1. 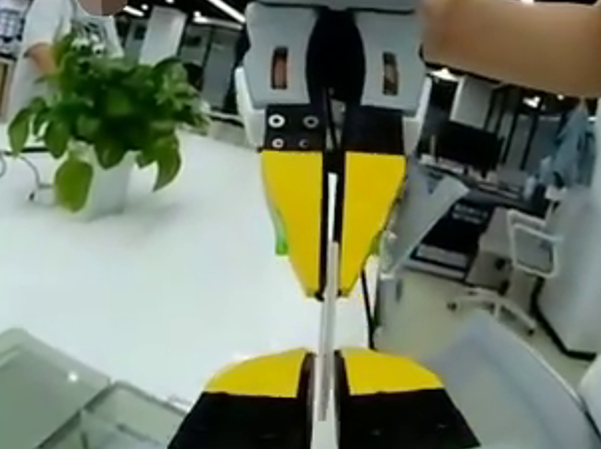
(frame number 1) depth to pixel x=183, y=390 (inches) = 14
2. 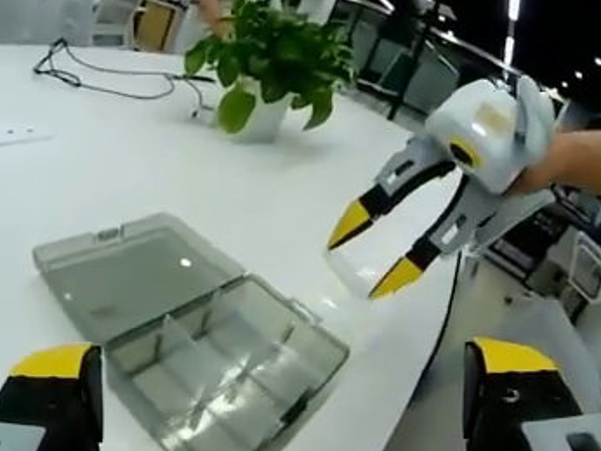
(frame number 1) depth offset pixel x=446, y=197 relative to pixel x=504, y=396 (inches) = 44
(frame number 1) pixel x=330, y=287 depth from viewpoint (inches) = 5
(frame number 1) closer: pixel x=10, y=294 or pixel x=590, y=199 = pixel x=10, y=294
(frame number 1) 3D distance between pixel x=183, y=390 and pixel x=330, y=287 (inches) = 12
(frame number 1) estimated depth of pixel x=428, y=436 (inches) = 3
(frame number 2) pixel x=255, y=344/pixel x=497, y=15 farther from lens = pixel x=497, y=15
